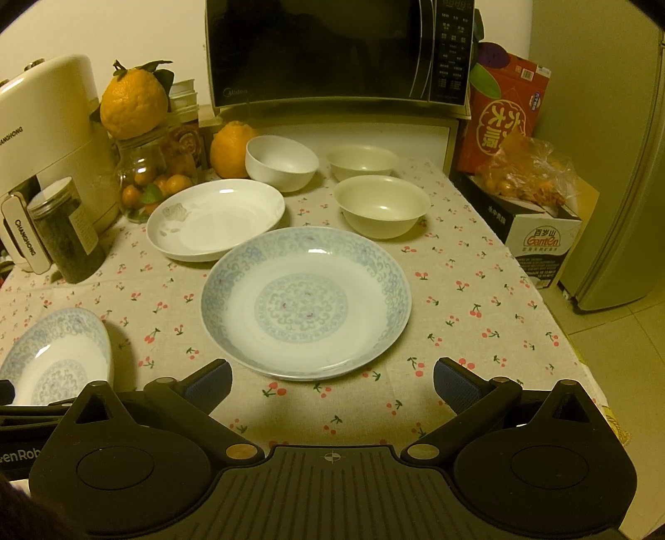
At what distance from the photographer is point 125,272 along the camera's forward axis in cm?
31.2

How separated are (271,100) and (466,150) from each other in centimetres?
50.9

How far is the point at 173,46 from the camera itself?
0.42 meters

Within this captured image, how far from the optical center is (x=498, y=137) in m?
0.65

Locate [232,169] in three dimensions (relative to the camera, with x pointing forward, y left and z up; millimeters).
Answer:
(447, 160, 186)

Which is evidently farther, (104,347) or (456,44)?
(456,44)

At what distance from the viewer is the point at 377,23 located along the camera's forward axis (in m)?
0.35

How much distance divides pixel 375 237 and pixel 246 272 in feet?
0.49

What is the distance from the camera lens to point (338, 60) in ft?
1.31

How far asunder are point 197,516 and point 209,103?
25.21 inches

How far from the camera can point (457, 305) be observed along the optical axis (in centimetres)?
28.5

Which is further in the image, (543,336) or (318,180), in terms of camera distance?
(318,180)

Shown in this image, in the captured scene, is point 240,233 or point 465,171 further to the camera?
point 465,171

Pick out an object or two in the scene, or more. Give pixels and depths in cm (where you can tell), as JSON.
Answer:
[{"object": "white bowl", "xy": [280, 162]}, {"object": "plain white plate", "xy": [216, 218], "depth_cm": 37.9}, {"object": "microwave", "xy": [336, 50], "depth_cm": 38.6}, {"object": "red box", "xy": [503, 111], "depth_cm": 60.2}]

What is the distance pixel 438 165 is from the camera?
605mm

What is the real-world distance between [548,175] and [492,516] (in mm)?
737

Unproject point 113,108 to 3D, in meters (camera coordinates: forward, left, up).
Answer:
(0.263, 0.272, 0.221)

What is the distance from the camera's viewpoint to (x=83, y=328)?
0.23 meters
